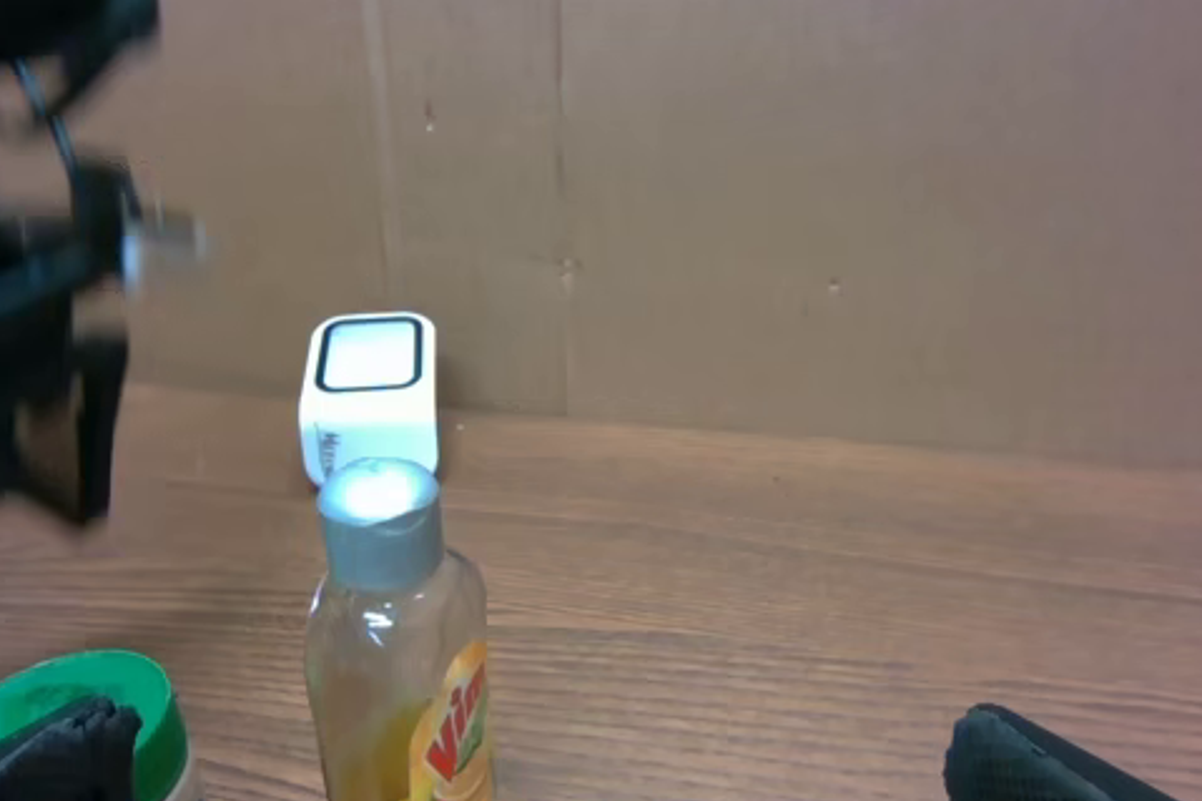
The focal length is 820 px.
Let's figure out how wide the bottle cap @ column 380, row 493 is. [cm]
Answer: 2.9 cm
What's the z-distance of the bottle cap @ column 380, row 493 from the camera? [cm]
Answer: 20.6 cm
